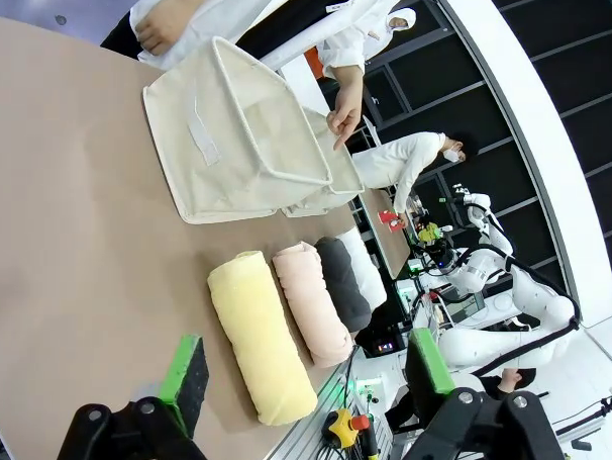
> I'd like the distance from the camera to the yellow towel @ (263, 338). In cm, please. No need to be exact. Answer in a sentence.
In camera coordinates, the yellow towel @ (263, 338) has a depth of 42 cm.
> Could you check if the surface at (554, 152) is closer to the camera than 500 cm? Return a boolean.
True
> What's the z-distance of the surface at (80, 226) from the camera? In cm, please. No need to be exact. Answer in a sentence.
From where the picture was taken, the surface at (80, 226) is about 31 cm away.
> Depth estimate for the surface at (469, 62), please. In cm, please. No need to be exact. Answer in a sentence.
From the lens, the surface at (469, 62) is about 410 cm away.
> Is the camera more than 44 cm away from the surface at (502, 351)? Return a boolean.
True
> What's the distance from my viewpoint to the surface at (241, 169)? In cm, please. No need to be exact. Answer in a sentence.
In camera coordinates, the surface at (241, 169) has a depth of 42 cm.
